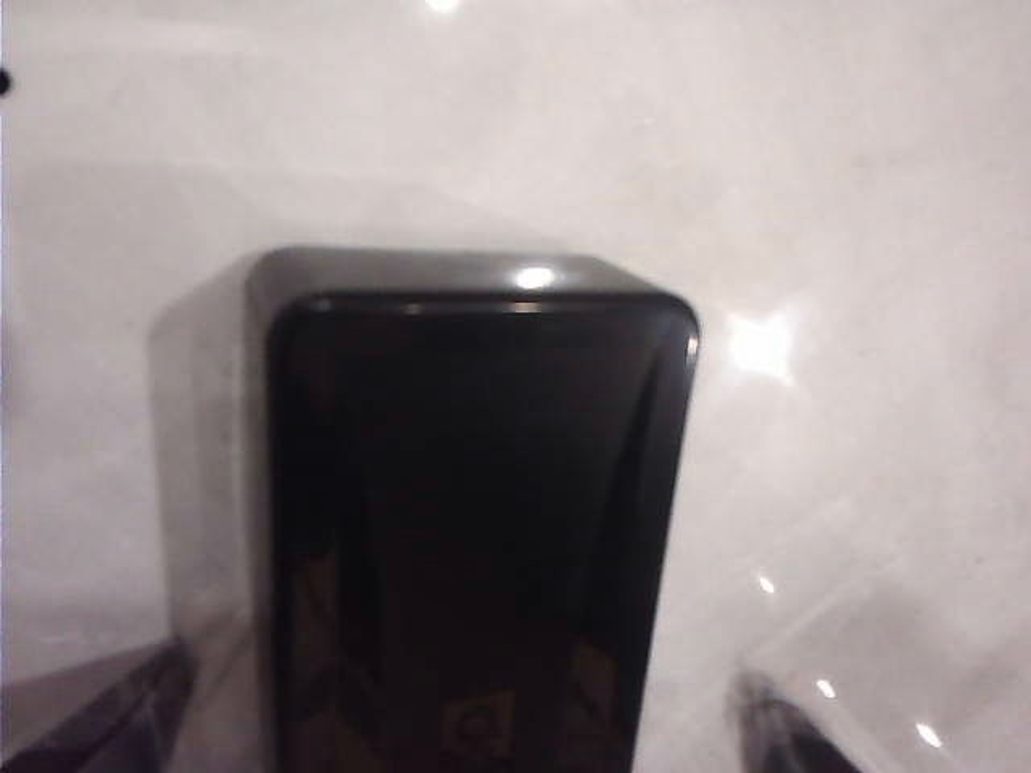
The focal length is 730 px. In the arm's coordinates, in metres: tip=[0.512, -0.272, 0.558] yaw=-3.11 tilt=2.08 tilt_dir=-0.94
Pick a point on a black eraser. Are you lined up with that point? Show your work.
Black eraser: at (479, 517)
Where the gripper would land if lowered vertically: (457, 681)
Gap right in the image ≈ -0.012 m (measured parallel to the ground, though from here the point appears right of the landing spot)
Gap up in the image ≈ -0.012 m (measured parallel to the ground, though from here the point appears above the landing spot)
Image right, in the arm's axes = (cos(yaw), sin(yaw)) = (cos(-3.11), sin(-3.11)) = (-1.000, -0.032)
Image up, in the arm's axes = (-sin(yaw), cos(yaw)) = (0.032, -1.000)
Move = gap right * image right + gap up * image up = -0.012 * (-1.000, -0.032) + (-0.012) * (0.032, -1.000) = (0.012, 0.012) m
New position = tip + move = (0.512, -0.272) + (0.012, 0.012) = (0.524, -0.260) m
Distance to move = sqrt(0.012^2 + 0.012^2) = 0.017 m
Lined up (within 0.02 m)? 0.017 < 0.02, so yes
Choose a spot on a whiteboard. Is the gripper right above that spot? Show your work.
Whiteboard: at (836, 194)
Where the gripper would land if lowered vertically: (457, 681)
Gap right in the image ≈ -0.012 m (measured parallel to the ground, though from here the point appears right of the landing spot)
Gap up in the image ≈ 0.006 m
Image right, in the arm's axes = (cos(yaw), sin(yaw)) = (cos(-3.11), sin(-3.11)) = (-1.000, -0.032)
Image up, in the arm's axes = (-sin(yaw), cos(yaw)) = (0.032, -1.000)
Move = gap right * image right + gap up * image up = -0.012 * (-1.000, -0.032) + 0.006 * (0.032, -1.000) = (0.012, -0.006) m
New position = tip + move = (0.512, -0.272) + (0.012, -0.006) = (0.524, -0.278) m
Distance to move = sqrt(0.012^2 + (-0.006)^2) = 0.013 m
Lined up (within 0.02 m)? 0.013 < 0.02, so yes
